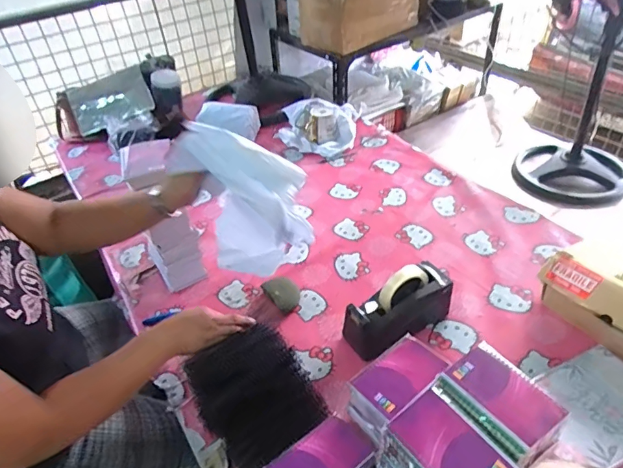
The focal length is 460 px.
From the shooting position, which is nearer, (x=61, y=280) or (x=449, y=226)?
(x=449, y=226)

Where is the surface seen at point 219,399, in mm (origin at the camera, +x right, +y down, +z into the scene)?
(-142, 256, 720)

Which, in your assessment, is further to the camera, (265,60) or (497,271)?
(265,60)

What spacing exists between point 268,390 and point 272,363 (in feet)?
0.143

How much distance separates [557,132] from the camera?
2.320 meters

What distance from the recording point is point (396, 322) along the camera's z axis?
33.19 inches

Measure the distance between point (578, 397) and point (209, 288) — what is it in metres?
0.767

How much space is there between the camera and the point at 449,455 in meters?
0.535

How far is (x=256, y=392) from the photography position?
0.731 m

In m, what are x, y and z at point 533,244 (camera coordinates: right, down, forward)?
(0.521, 0.024, 1.090)

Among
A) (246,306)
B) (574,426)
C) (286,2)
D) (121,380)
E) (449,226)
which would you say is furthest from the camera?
(286,2)

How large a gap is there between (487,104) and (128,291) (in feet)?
7.044

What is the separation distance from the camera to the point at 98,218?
817 millimetres

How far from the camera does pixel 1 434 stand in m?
0.534

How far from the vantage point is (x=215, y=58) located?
91.95 inches

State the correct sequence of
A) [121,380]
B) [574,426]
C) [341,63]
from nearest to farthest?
[121,380] < [574,426] < [341,63]

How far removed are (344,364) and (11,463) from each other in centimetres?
51.8

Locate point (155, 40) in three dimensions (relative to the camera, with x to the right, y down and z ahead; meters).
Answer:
(-0.703, -0.870, 2.092)

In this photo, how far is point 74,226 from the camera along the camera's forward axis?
2.685 feet

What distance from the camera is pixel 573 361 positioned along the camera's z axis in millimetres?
829

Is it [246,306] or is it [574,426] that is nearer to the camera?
[574,426]

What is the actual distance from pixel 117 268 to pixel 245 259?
0.433 meters

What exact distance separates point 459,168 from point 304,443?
163.4cm
